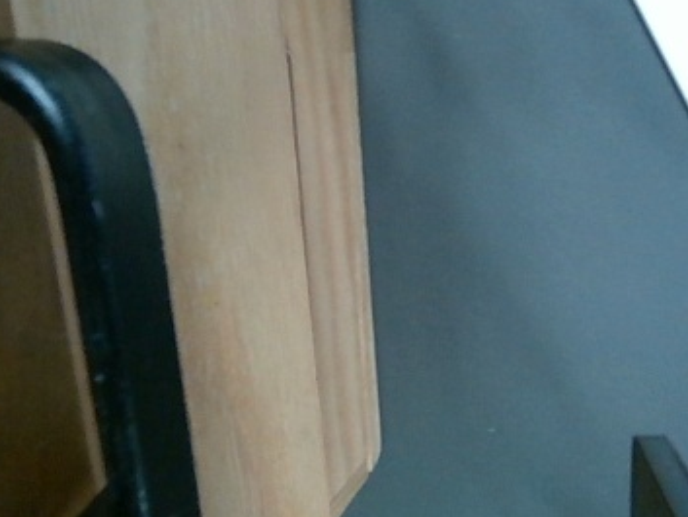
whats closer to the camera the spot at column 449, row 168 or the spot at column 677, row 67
spot at column 677, row 67

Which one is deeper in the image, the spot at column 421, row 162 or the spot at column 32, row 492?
spot at column 421, row 162

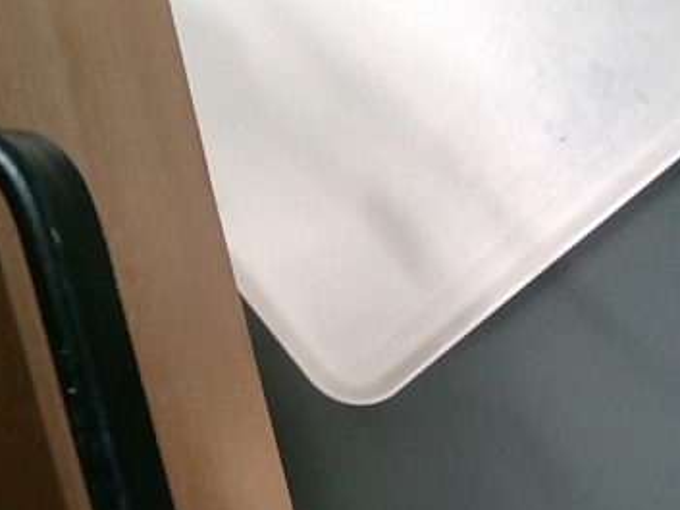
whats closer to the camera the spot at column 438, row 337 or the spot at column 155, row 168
spot at column 155, row 168

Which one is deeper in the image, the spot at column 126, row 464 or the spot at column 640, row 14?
spot at column 640, row 14

